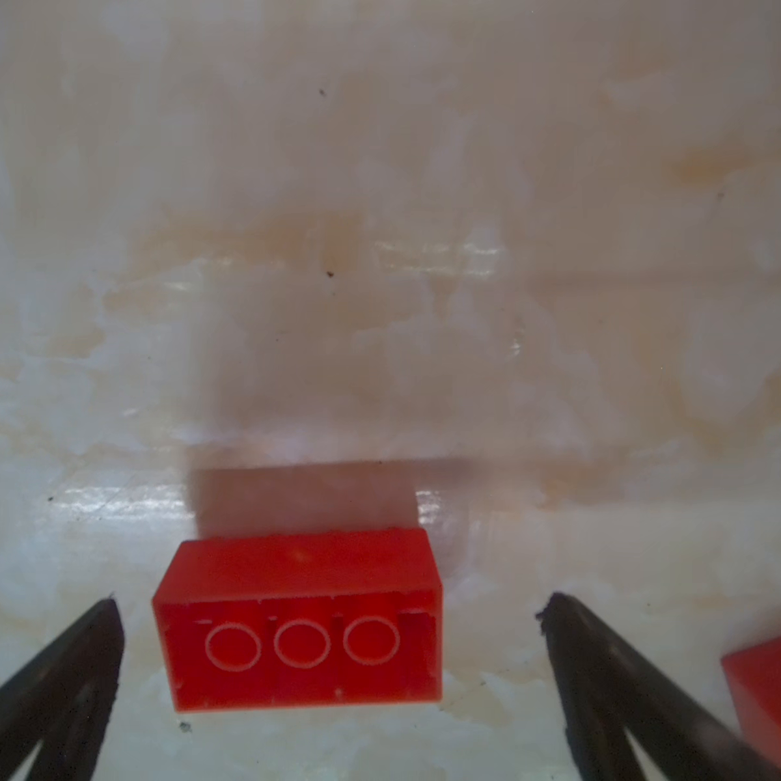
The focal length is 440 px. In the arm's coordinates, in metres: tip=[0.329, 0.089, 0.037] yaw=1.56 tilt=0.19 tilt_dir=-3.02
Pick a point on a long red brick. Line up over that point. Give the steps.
Long red brick: pixel (296, 649)
Where the gripper would land: (327, 596)
Gap right in the image ≈ -0.008 m
Gap up in the image ≈ -0.013 m
Image right, in the arm's axes = (cos(yaw), sin(yaw)) = (cos(1.56), sin(1.56)) = (0.011, 1.000)
Image up, in the arm's axes = (-sin(yaw), cos(yaw)) = (-1.000, 0.011)
Move = gap right · image right + gap up · image up = -0.008 · (0.011, 1.000) + (-0.013) · (-1.000, 0.011) = (0.013, -0.008) m
Goal = tip + move = (0.329, 0.089) + (0.013, -0.008) = (0.342, 0.081) m
Distance to move = √(0.013² + (-0.008)²) = 0.015 m
Lined up already (within 0.02 m)? 0.015 < 0.02, so yes
